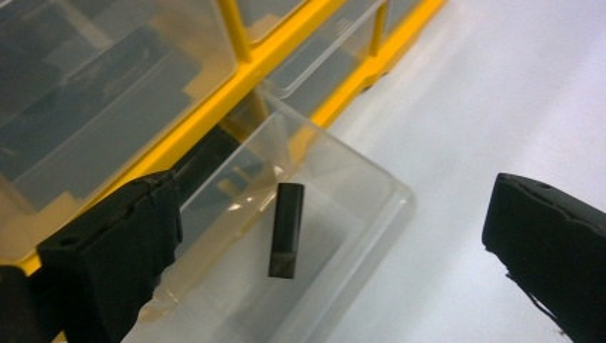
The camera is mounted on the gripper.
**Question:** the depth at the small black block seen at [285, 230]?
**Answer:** around 19.4 centimetres

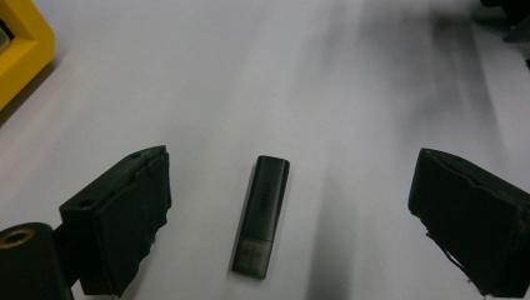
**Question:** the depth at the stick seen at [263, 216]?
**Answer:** around 13.2 centimetres

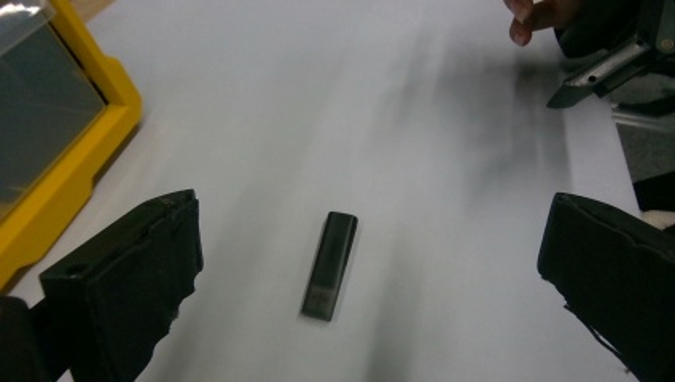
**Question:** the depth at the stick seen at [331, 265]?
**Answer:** around 18.7 centimetres

